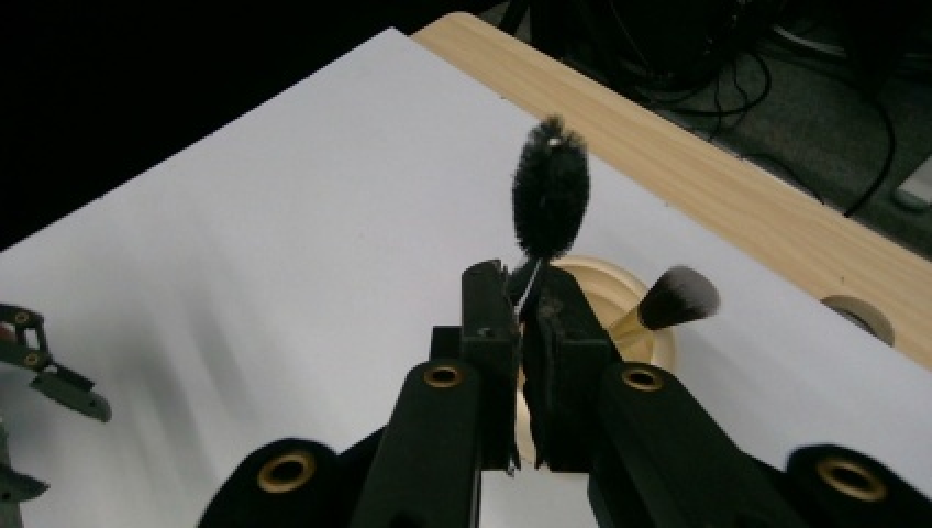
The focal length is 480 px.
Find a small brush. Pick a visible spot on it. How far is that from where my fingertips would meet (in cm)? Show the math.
Where the fingertips would meet: pixel (502, 300), depth ~ 11.2 cm
Small brush: pixel (680, 302), depth ~ 19.4 cm
Forward = object depth - fingertip depth = 19.4 - 11.2 = 8.2 cm
Right of the fingertips ~ 7.9 cm
Down from the fingertips ~ 0.7 cm
Straight-line distance = sqrt(forward**2 + right**2 + down**2) = sqrt(8.2**2 + 7.9**2 + 0.7**2) = 11.4 cm
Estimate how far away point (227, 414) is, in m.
0.34
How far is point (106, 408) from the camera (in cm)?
26.4
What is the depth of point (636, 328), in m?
0.22
